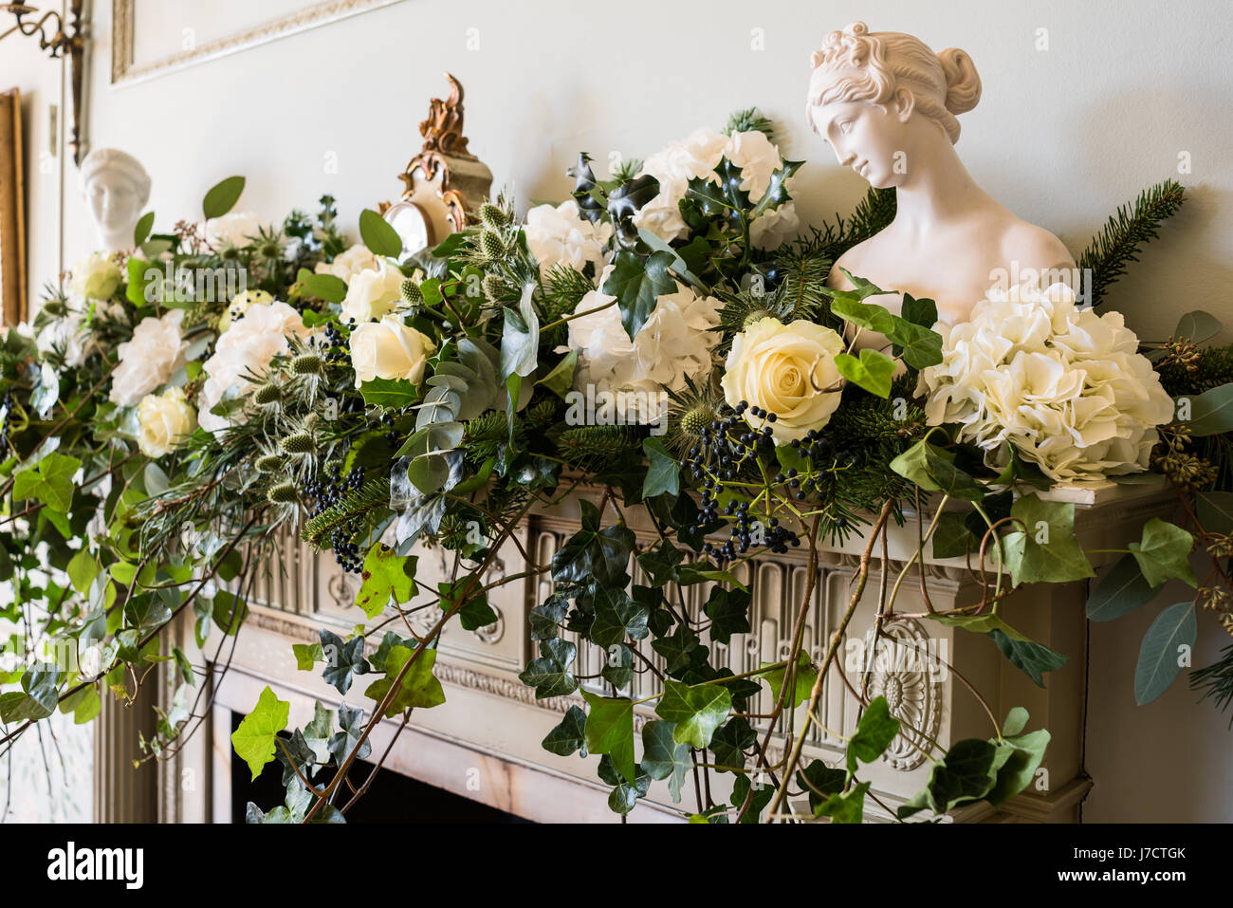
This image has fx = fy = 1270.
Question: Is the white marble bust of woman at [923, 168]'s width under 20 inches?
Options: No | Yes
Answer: Yes

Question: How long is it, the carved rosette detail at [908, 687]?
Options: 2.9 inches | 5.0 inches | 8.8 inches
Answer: 5.0 inches

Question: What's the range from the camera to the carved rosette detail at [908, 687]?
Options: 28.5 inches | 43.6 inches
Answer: 43.6 inches

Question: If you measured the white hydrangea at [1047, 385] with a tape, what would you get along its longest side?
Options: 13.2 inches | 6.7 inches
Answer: 6.7 inches

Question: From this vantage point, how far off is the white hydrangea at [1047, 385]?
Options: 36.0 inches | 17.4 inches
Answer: 36.0 inches

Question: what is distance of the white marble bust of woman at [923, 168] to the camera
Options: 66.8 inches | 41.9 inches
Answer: 41.9 inches

